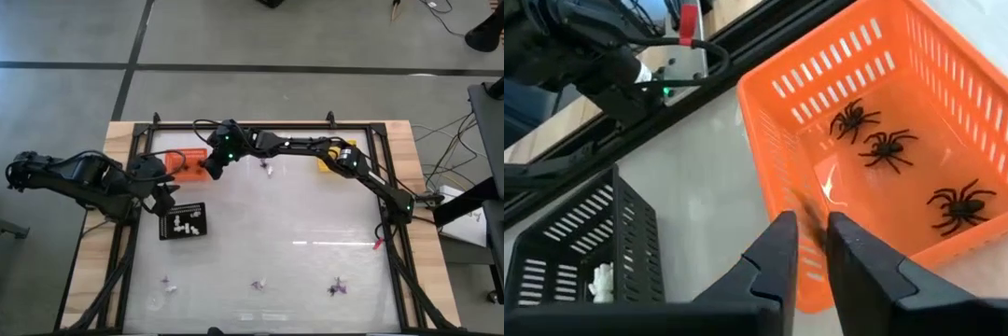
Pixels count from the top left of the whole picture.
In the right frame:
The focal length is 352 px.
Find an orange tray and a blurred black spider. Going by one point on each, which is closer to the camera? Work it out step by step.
Orange tray: pixel (1003, 121), depth: about 14.5 cm
Blurred black spider: pixel (809, 213), depth: about 18.3 cm
Compare the depths: 14.5 < 18.3
Closer: orange tray
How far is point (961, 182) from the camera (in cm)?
17.8
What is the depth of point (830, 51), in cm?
21.7
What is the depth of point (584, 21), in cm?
26.4
